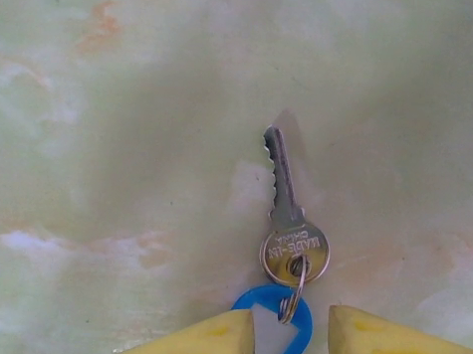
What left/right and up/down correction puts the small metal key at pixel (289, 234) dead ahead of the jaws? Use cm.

0.1 cm left, 1.5 cm up.

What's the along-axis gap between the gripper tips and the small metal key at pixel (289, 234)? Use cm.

1.8 cm.

